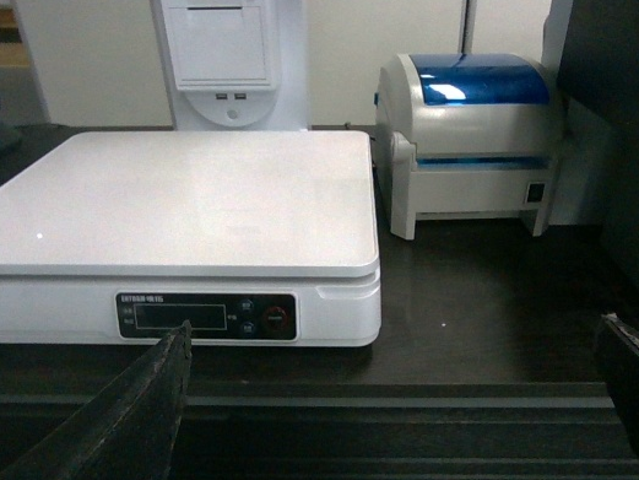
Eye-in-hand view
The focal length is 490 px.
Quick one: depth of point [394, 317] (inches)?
17.1 inches.
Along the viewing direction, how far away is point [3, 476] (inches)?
2.8 inches.
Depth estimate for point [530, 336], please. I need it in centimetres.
40.8 centimetres.
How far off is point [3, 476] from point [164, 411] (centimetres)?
2.6 centimetres.
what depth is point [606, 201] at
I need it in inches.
20.6 inches.
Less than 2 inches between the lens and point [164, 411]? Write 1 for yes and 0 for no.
0
